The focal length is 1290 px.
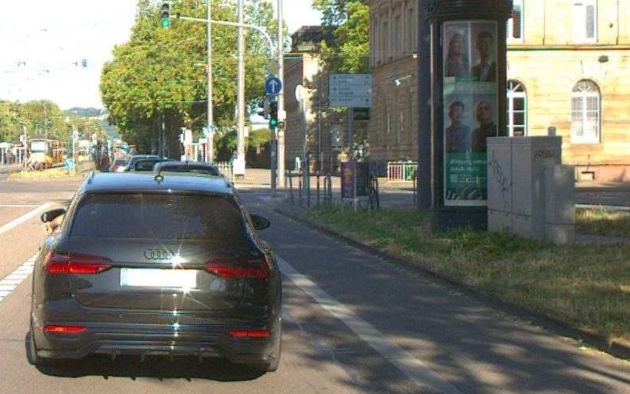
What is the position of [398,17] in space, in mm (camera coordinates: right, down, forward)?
(4341, -9048, 69012)

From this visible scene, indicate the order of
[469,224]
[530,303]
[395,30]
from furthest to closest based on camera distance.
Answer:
[395,30]
[469,224]
[530,303]

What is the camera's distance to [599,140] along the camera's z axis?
60691 millimetres

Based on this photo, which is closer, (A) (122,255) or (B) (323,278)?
(A) (122,255)

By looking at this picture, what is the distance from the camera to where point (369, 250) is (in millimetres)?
22677

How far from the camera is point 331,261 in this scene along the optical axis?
794 inches

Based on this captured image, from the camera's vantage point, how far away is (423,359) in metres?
10.6

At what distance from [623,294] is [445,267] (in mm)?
4232

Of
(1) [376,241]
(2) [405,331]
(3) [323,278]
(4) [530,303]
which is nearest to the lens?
(2) [405,331]

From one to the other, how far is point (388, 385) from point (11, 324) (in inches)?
160

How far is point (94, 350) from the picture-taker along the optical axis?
8.55 m

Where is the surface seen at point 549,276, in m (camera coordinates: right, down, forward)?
(2.75, 0.89, 15.86)

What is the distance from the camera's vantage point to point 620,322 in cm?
1225

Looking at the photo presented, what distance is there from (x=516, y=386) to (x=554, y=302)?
4.14 metres

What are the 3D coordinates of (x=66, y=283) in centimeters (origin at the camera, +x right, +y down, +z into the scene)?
(-170, 57, 873)

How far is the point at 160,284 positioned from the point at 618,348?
4.49 metres

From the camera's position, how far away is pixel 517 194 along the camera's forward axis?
21.9m

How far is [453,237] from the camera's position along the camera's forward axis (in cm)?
2131

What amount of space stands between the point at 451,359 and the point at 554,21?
169ft

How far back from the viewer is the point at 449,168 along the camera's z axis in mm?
25507

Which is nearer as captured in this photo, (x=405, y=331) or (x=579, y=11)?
(x=405, y=331)

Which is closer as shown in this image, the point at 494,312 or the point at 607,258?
the point at 494,312

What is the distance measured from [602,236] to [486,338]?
10080 millimetres
